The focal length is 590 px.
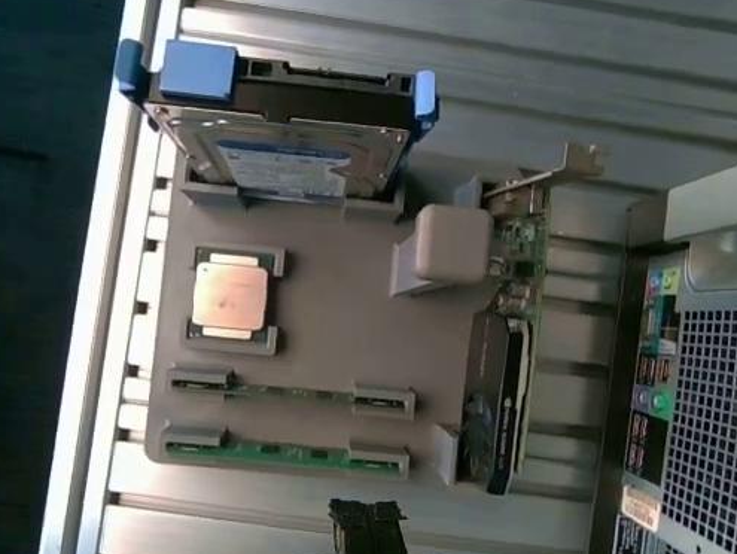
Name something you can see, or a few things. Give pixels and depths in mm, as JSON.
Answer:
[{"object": "CPU chip", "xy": [230, 292], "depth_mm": 344}, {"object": "grey parts holder", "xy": [326, 304], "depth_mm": 361}, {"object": "expansion card", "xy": [508, 364], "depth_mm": 293}, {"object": "upright hard drive", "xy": [286, 157], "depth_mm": 264}]

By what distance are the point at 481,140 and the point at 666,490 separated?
0.232m

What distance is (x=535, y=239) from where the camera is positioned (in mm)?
304

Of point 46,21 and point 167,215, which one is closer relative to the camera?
point 167,215

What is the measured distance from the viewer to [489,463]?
0.973 ft

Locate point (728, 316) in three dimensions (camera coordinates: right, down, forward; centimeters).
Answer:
(17.8, 2.0, 29.7)

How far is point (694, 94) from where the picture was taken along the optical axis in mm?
400

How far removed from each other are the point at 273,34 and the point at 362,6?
61mm

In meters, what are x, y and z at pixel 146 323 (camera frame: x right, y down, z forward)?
(-0.140, 0.029, 0.361)

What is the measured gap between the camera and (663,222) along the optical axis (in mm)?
336

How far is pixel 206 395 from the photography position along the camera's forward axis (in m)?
0.335

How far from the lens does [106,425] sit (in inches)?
13.92

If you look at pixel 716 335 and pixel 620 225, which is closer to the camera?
pixel 716 335

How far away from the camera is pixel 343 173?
28.6cm

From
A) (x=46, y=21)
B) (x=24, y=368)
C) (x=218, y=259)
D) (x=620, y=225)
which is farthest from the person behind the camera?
(x=46, y=21)

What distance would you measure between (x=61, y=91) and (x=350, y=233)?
1.116 meters

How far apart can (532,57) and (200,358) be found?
11.38 inches

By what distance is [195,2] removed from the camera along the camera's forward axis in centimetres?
38.0
